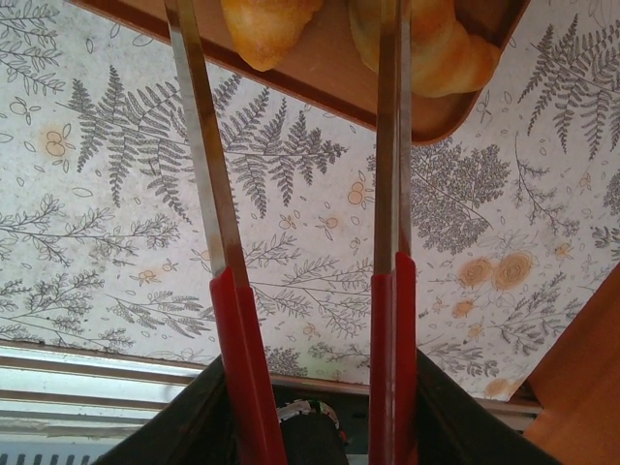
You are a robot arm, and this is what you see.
hey which is further back, the spot at pixel <287, 134> or the spot at pixel <508, 181>
The spot at pixel <508, 181>.
hey which is further back, the rounded brown tray at <339, 82> or the spot at pixel <472, 207>
The spot at pixel <472, 207>.
hey which is further back, the spot at pixel <147, 33> or the spot at pixel <325, 91>
The spot at pixel <325, 91>.
hey which is further back, the spot at pixel <456, 310> or the spot at pixel <29, 407>
The spot at pixel <456, 310>.
